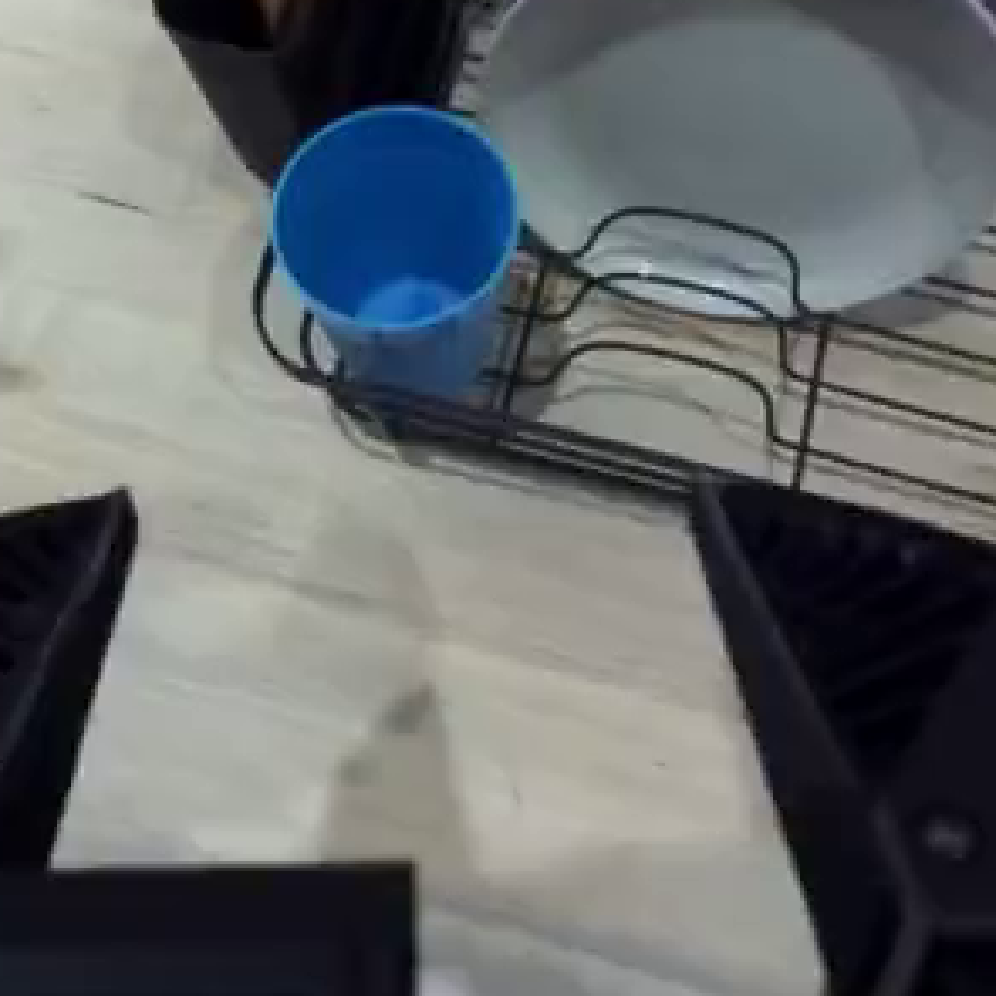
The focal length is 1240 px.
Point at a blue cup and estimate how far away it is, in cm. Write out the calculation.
Pixel: (393, 221)
Endpoints: (363, 381), (417, 109)
Apparent span = √((417 − 363)² + (381 − 109)²) = 277 px
True span ≈ 8.9 cm
Depth = focal length × true span / apparent span = 1240 × 8.9 / 277 = 39.8 cm
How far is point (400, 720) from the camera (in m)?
0.443
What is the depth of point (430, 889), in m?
0.424
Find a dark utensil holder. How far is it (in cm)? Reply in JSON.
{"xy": [356, 55], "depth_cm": 45.1}
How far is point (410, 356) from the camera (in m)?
0.390
